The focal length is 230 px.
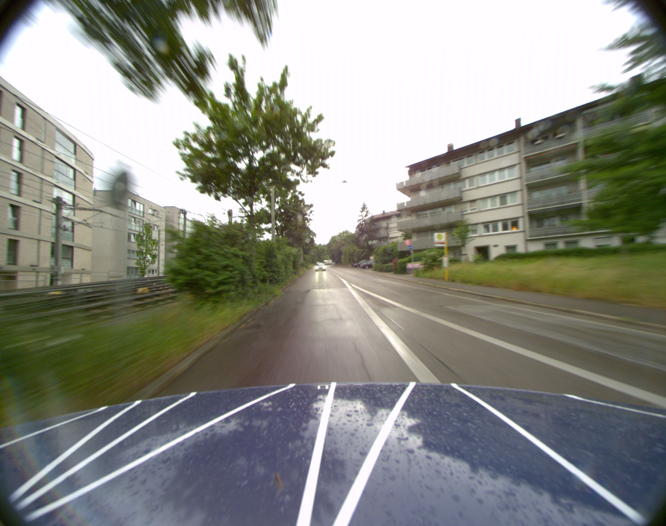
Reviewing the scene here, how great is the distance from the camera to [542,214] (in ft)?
79.4

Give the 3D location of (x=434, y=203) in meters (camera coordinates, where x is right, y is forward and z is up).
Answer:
(12.95, 30.10, 7.97)

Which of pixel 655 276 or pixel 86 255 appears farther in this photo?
pixel 86 255

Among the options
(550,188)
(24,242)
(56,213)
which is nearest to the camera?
(24,242)

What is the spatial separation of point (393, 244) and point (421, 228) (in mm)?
4398

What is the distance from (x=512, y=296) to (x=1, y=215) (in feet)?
112

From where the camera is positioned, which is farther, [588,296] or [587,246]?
[587,246]

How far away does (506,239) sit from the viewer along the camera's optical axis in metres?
25.1

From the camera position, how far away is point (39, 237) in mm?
21043

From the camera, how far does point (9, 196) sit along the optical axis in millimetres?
18603

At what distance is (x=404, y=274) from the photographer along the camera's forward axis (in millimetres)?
19520

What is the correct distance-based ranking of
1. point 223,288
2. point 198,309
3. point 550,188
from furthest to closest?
point 550,188 > point 223,288 > point 198,309

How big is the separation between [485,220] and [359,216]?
43663mm

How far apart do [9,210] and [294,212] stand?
22.8 meters

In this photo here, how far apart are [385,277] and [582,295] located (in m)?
10.8

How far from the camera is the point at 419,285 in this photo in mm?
12084

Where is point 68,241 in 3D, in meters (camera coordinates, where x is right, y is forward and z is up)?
(-27.77, 24.46, 2.50)

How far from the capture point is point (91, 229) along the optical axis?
28.7 meters

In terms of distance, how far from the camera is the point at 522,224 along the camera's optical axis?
79.4 feet

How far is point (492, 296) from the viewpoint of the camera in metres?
8.52

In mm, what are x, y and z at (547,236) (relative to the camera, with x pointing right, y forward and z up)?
(20932, 22970, 2822)

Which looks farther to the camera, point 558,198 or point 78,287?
point 558,198

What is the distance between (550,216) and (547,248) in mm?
8879
